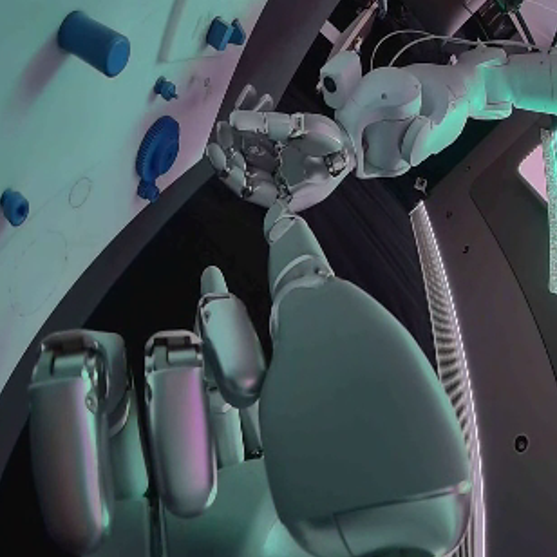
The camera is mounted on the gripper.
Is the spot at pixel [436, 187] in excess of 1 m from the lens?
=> yep
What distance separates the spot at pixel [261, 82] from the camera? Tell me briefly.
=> Around 0.46 m.
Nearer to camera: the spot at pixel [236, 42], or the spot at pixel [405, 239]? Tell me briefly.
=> the spot at pixel [236, 42]
